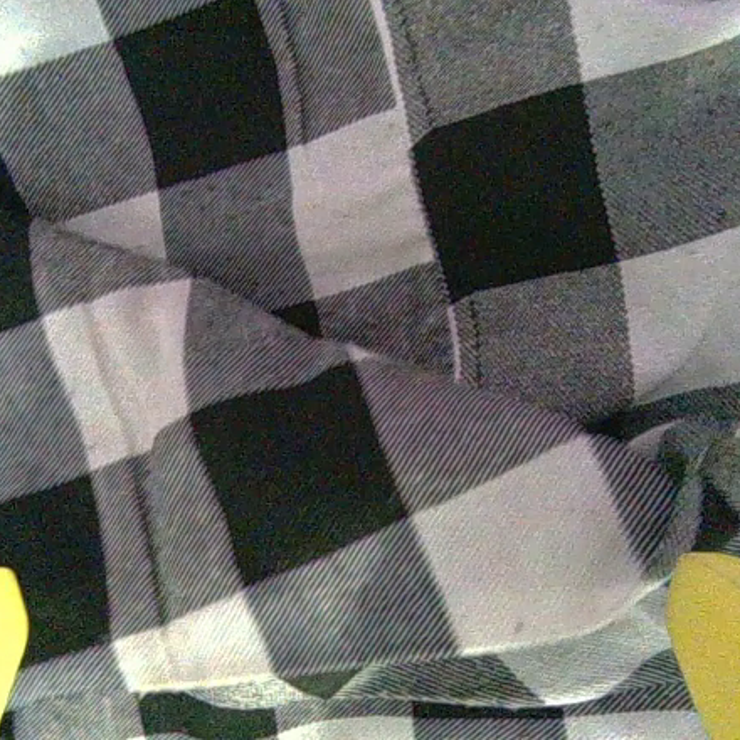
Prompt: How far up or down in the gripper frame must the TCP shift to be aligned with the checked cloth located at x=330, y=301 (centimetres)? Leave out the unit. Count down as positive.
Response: -0.8

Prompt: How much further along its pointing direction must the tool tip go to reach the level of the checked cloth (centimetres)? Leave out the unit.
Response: 9.3

